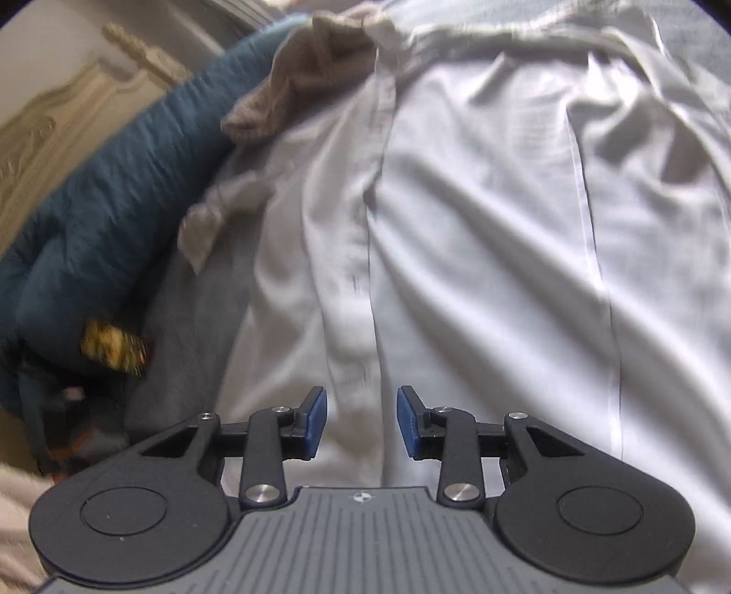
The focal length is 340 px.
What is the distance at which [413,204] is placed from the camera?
26.0 cm

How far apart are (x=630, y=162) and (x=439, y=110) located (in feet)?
0.636

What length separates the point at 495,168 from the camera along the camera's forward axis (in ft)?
0.740

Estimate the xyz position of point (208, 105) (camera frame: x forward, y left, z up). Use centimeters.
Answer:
(63.7, 36.8, 49.7)

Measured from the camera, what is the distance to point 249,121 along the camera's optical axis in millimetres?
531

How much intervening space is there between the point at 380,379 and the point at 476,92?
276mm

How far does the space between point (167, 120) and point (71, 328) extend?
1.729 ft

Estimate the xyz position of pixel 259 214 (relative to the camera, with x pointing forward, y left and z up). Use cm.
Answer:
(44.0, 14.3, 13.8)

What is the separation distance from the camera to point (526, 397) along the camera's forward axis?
0.156 metres

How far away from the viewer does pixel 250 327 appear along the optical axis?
34.0 cm

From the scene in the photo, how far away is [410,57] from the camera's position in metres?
0.350

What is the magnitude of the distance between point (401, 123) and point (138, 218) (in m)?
0.552

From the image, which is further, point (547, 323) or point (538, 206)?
point (538, 206)

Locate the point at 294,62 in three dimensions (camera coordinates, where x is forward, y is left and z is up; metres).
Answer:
(0.514, 0.133, 0.485)

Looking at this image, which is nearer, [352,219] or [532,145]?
[532,145]

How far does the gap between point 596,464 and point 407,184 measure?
0.261 meters

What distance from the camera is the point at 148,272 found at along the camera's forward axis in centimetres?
60.9

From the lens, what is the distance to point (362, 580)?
3.5 centimetres

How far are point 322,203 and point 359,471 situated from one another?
0.241 metres

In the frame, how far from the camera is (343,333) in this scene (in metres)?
0.256

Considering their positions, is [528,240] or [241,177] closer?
[528,240]

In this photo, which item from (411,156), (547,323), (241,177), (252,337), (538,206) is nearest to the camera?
(547,323)

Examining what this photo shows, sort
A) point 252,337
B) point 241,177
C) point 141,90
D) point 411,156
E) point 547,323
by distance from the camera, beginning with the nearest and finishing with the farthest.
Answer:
point 547,323 → point 411,156 → point 252,337 → point 241,177 → point 141,90
